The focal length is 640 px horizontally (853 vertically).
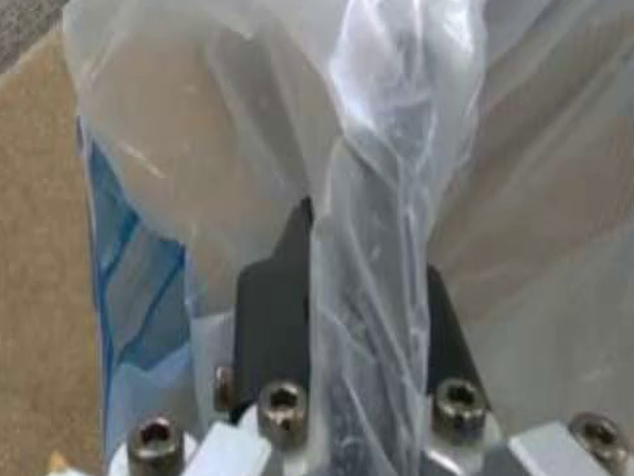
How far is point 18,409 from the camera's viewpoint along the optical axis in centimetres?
39.3

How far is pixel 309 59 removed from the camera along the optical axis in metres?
0.128

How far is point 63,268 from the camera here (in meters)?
0.436

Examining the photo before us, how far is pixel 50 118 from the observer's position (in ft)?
1.541

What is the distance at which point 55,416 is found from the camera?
40.0 centimetres

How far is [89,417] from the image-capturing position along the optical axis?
1.341ft

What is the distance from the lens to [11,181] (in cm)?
44.1
